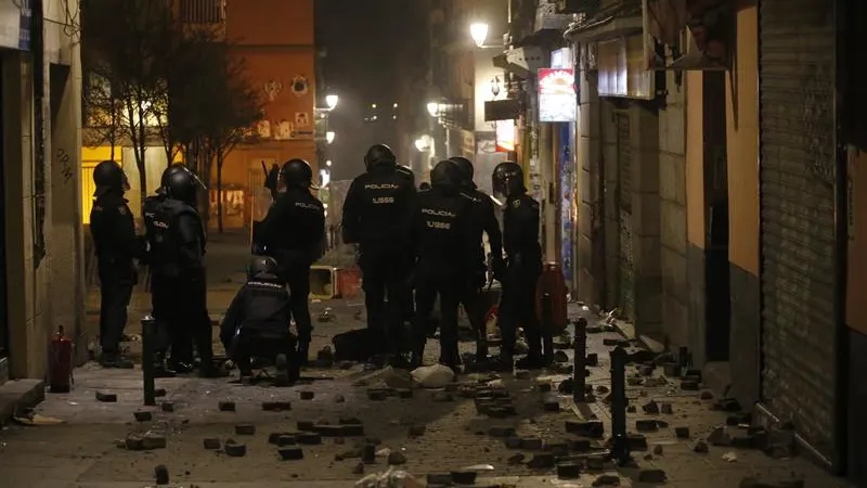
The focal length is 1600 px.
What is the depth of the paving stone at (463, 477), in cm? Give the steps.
Edges: (450, 475), (477, 475)
Real size ≈ 16.4 cm
Size in pixels = 477 - 450 = 27 px
Depth = focal length · real size / size in pixels = 1600 · 16.4 / 27 = 971.9 cm
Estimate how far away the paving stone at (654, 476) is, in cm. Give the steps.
Edges: (637, 477), (667, 477)
Real size ≈ 17.9 cm
Size in pixels = 667 - 637 = 30 px
Depth = focal length · real size / size in pixels = 1600 · 17.9 / 30 = 954.7 cm
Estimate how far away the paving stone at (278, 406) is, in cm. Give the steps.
Edges: (261, 406), (291, 406)
Real size ≈ 23.9 cm
Size in pixels = 291 - 261 = 30 px
Depth = focal length · real size / size in pixels = 1600 · 23.9 / 30 = 1274.7 cm
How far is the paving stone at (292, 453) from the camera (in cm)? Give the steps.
Edges: (278, 453), (303, 452)
Real size ≈ 16.9 cm
Size in pixels = √((303 - 278)² + (453 - 452)²) = 25 px
Depth = focal length · real size / size in pixels = 1600 · 16.9 / 25 = 1081.6 cm
